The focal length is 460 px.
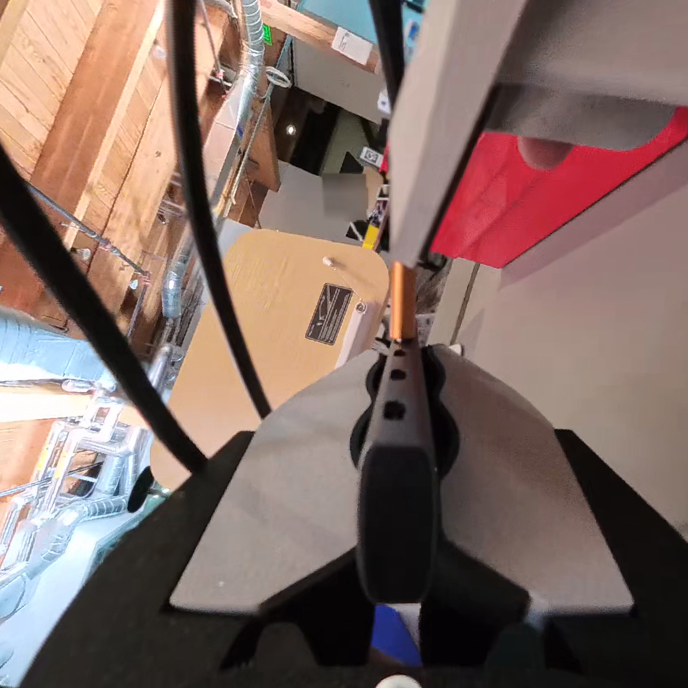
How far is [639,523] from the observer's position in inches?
2.57

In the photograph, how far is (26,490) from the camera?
15.826 feet

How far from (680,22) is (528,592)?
0.095 m

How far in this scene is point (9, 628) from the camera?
482.7 centimetres

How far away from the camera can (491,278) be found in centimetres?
52.6

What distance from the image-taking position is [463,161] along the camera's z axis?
90 mm

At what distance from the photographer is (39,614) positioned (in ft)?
15.962

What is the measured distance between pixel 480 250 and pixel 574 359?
21.4cm

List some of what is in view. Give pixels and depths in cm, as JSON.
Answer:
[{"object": "red bin", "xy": [539, 199], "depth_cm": 34.4}, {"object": "copper plug", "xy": [401, 302], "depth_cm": 13.4}]

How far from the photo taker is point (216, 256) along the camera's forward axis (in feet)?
0.387

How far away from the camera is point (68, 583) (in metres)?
4.897

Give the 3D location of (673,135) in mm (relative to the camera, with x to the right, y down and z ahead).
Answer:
(186, -115, 242)

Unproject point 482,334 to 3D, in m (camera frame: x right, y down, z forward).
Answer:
(0.157, -0.008, 0.479)
